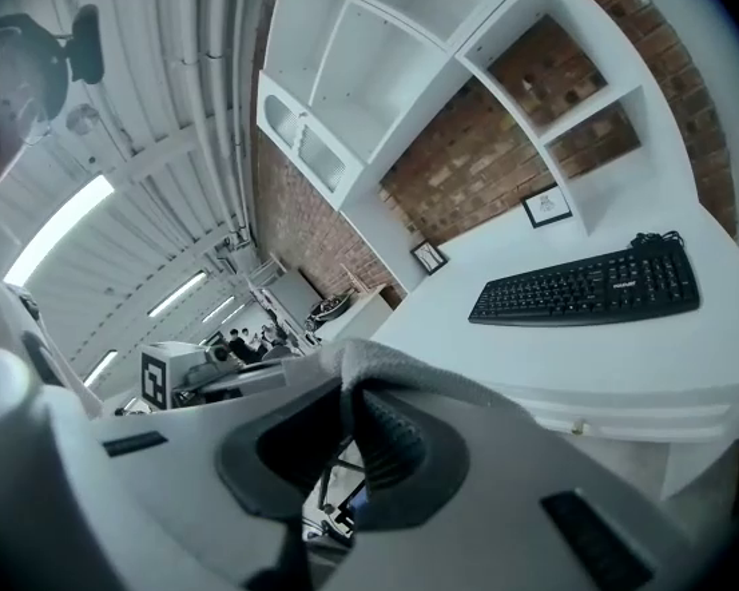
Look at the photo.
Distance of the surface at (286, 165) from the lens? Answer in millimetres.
1392 millimetres.
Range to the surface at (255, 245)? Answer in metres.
3.451 metres.
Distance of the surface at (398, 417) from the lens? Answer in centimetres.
7.4 centimetres.
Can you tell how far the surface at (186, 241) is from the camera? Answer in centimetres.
232.3 centimetres.
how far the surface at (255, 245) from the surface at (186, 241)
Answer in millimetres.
1289 millimetres.
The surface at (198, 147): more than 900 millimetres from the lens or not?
Yes.
